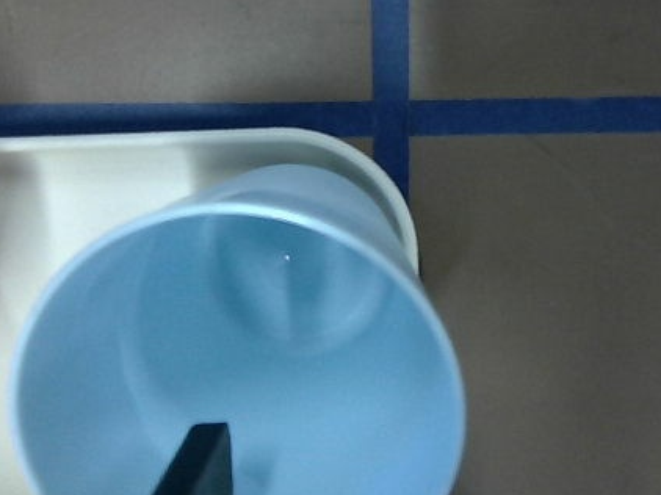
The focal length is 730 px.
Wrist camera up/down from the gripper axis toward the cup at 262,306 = up
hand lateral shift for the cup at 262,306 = 5.3 centimeters to the left
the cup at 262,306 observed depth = 20.6 centimeters
